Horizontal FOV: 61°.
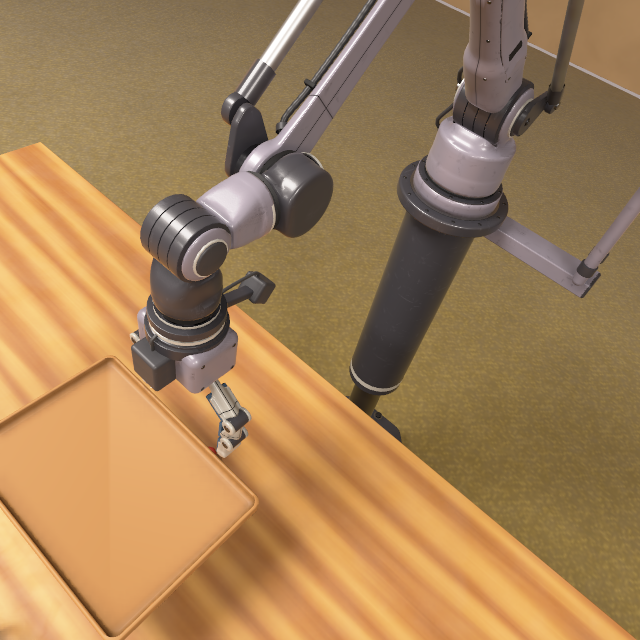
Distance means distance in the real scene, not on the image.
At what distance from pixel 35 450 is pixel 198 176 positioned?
5.943ft

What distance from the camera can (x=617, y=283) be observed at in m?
2.208

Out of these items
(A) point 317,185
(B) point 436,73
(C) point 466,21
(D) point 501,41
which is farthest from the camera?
(C) point 466,21

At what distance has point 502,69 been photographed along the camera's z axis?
23.30 inches

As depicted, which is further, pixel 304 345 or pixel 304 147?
pixel 304 345

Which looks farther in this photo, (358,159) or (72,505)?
(358,159)

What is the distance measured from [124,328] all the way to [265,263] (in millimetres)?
1208

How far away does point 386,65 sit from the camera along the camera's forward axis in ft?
10.353

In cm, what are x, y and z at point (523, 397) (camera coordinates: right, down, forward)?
(65.3, 24.9, 174.1)

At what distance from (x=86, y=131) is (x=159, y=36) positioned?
0.988 m

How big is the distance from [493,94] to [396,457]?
45.2 centimetres

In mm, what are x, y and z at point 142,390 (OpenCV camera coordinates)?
(-193, 76, 589)

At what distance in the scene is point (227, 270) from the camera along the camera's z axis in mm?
1877

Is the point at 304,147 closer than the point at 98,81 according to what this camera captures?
Yes

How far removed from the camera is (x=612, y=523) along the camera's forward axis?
1.508 meters

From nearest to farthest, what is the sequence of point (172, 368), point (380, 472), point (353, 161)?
point (172, 368) → point (380, 472) → point (353, 161)

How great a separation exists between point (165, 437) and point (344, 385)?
1116mm

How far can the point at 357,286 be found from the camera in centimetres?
193.7

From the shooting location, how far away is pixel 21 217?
847 mm

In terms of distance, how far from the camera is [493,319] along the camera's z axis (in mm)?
1948

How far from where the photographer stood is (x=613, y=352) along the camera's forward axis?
6.383ft

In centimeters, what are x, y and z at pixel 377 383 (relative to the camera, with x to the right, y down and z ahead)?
(11.7, 12.9, 110.3)

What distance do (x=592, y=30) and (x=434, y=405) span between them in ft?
10.360
